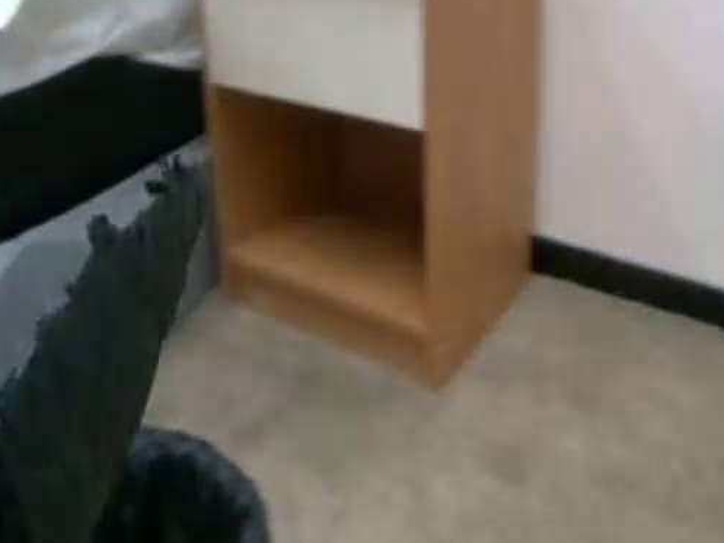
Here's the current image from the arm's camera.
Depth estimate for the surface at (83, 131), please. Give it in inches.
39in
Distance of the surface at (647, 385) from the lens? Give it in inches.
37in
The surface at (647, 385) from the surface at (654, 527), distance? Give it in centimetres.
21cm
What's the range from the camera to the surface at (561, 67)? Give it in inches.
42in
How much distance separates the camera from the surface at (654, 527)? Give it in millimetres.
759mm
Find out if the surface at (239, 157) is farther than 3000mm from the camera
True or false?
false
